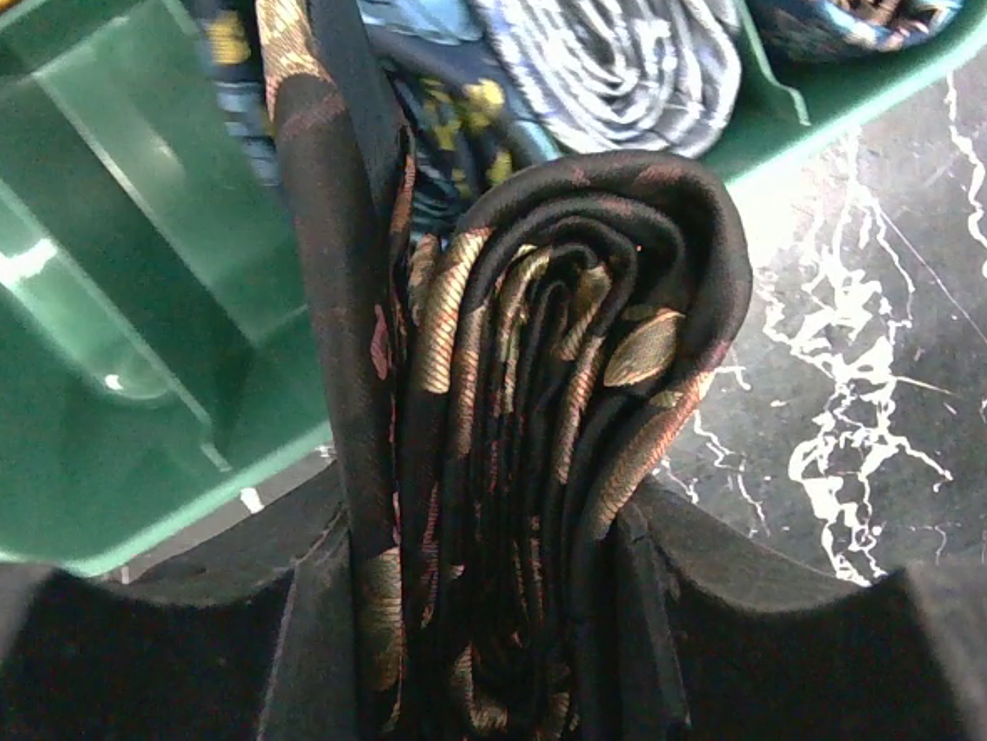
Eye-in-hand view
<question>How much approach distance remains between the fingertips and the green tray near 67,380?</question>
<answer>~65mm.</answer>
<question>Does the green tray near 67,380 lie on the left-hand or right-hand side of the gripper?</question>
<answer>Left.</answer>
